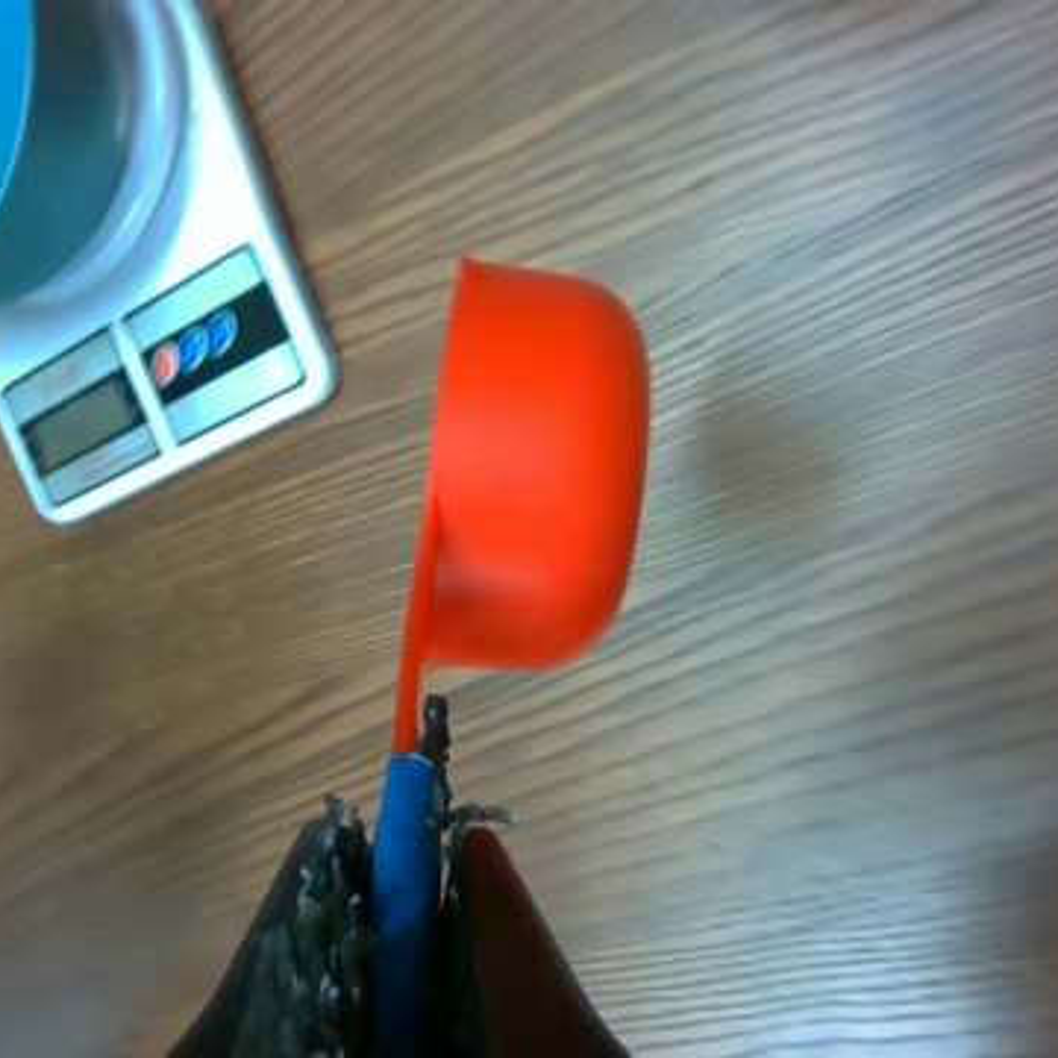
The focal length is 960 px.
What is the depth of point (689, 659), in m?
0.32
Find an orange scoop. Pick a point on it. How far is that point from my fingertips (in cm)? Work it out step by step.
Where the fingertips would meet: pixel (427, 874), depth ~ 9.5 cm
Orange scoop: pixel (539, 430), depth ~ 12.2 cm
Ahead = object depth - fingertip depth = 12.2 - 9.5 = 2.7 cm
Right of the fingertips ~ 1.4 cm
Down from the fingertips ~ -4.7 cm
Distance = sqrt(ahead**2 + right**2 + down**2) = sqrt(2.7**2 + 1.4**2 + (-4.7)**2) = 5.6 cm
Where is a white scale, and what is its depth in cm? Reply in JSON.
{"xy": [160, 357], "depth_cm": 37.1}
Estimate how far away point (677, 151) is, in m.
0.30
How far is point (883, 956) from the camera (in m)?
0.30
